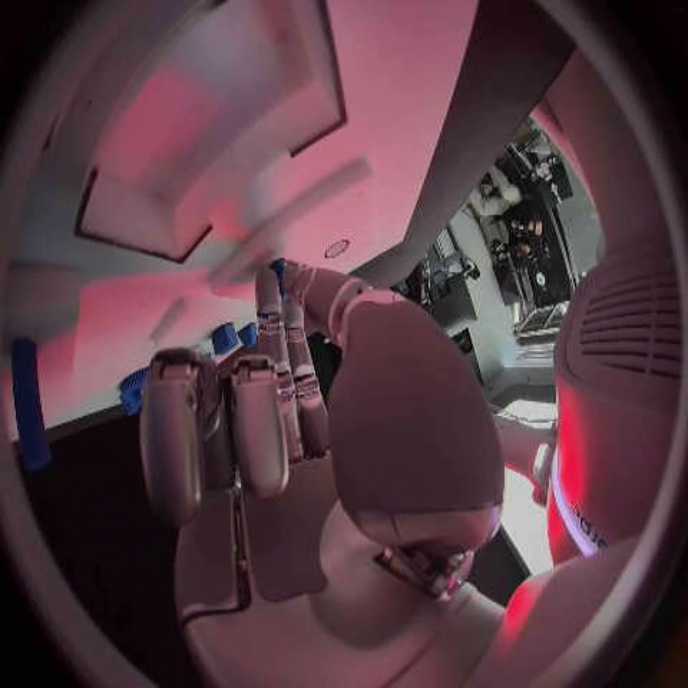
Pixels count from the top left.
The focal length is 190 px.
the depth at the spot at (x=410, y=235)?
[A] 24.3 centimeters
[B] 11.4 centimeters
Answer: A
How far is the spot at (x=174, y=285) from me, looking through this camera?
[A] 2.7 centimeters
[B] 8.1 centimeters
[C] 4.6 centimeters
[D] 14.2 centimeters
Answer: B
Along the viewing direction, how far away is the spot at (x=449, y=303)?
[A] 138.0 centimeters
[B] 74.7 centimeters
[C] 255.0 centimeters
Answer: A
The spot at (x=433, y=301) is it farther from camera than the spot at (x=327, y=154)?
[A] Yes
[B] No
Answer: A
